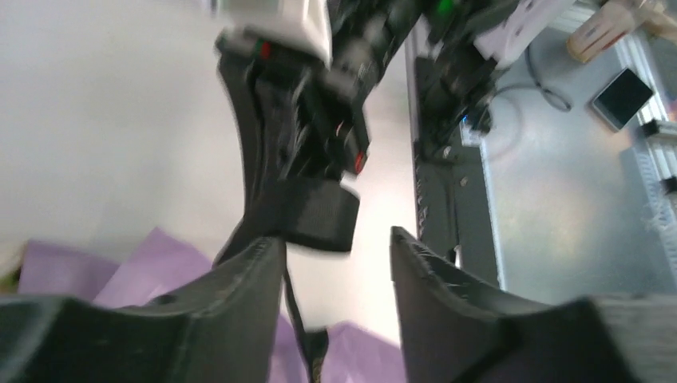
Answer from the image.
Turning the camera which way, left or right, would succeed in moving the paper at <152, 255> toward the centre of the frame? left
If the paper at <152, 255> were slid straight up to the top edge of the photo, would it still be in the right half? no
